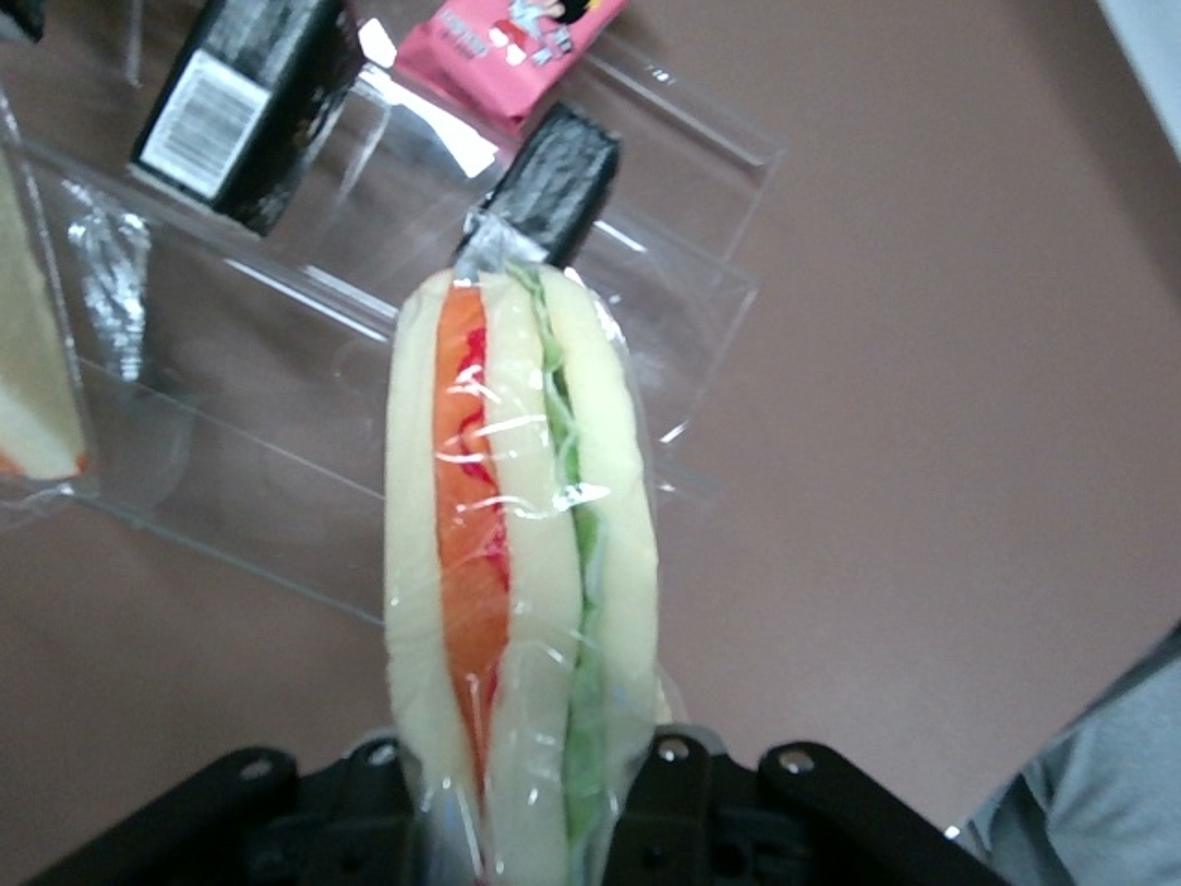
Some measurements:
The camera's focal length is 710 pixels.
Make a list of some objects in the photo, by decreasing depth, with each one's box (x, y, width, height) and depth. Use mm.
- clear plastic tray: [0, 0, 781, 618], 326 mm
- pink snack package: [395, 0, 232, 135], 270 mm

